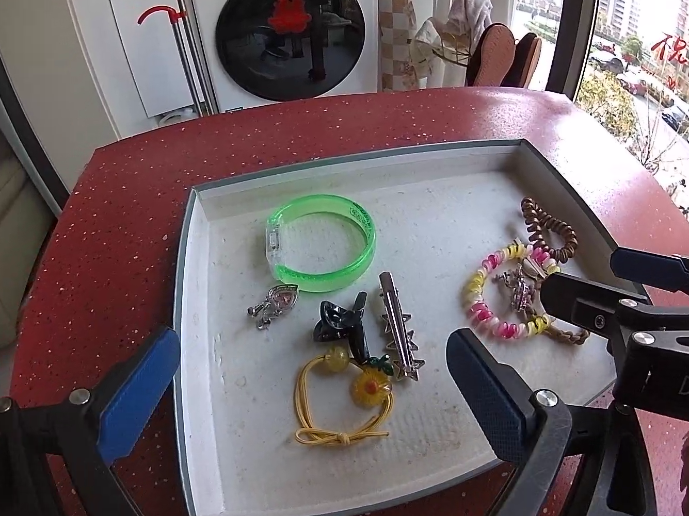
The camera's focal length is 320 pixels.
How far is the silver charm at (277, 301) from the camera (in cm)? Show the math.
Real size ≈ 3.1 cm
Opposite edges: (256, 318), (296, 287)
Size in the image = √((296 − 256)² + (318 − 287)²) = 51 px
Depth = focal length × real size ÷ size in the image = 320 × 3.1 ÷ 51 = 19.5 cm
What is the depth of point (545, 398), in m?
0.060
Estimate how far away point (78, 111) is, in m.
0.633
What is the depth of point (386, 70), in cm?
112.4
